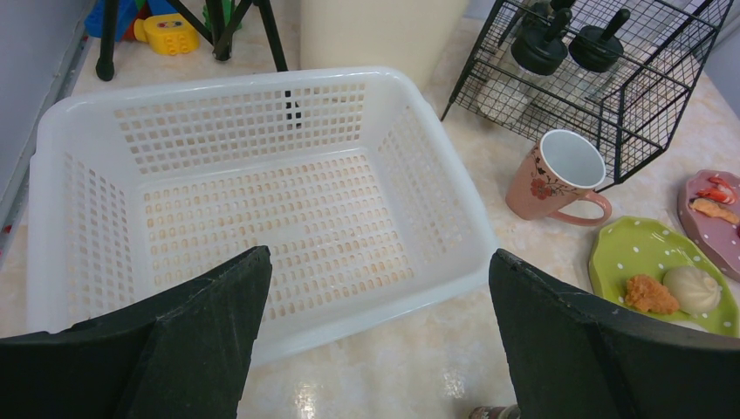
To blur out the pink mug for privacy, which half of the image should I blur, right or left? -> right
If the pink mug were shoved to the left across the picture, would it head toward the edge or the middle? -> the middle
